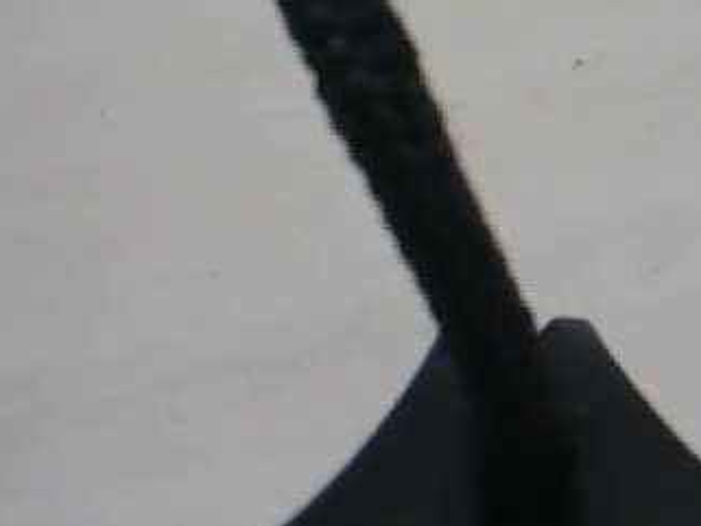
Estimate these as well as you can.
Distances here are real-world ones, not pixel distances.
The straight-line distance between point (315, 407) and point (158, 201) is 9.0 cm.
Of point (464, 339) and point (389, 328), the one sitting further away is point (389, 328).
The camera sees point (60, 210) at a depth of 33.1 cm.
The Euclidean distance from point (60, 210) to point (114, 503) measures 10.1 cm.
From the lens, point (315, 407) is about 26.2 cm away.
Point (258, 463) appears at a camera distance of 25.9 cm.
